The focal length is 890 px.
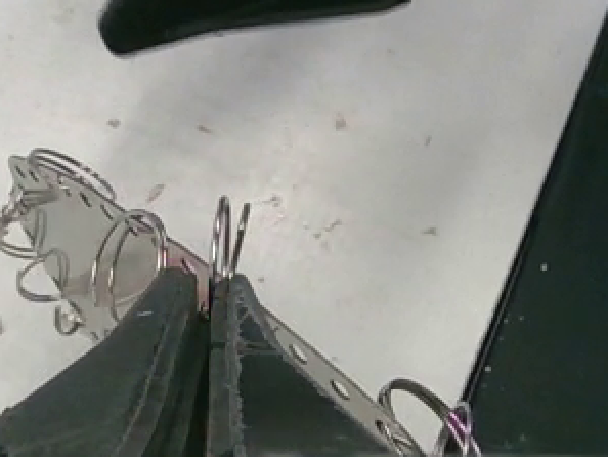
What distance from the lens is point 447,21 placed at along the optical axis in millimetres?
473

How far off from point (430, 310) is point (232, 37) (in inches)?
6.88

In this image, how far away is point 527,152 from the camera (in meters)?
0.43

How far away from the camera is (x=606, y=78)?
462mm

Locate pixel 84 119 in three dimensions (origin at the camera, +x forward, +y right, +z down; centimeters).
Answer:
(41.6, -10.5, -5.2)

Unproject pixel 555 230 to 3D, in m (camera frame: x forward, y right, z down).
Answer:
(0.410, 0.113, 0.000)

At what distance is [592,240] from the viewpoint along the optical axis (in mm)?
409

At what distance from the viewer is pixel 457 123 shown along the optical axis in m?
0.44

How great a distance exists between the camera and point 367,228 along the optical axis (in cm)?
40.2

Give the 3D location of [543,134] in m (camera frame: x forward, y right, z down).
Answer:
(0.439, 0.116, -0.046)

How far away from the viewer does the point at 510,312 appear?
387mm

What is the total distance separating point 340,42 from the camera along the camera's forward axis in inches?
18.07

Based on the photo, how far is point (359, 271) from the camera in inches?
15.35

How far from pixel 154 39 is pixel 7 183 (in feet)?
0.63
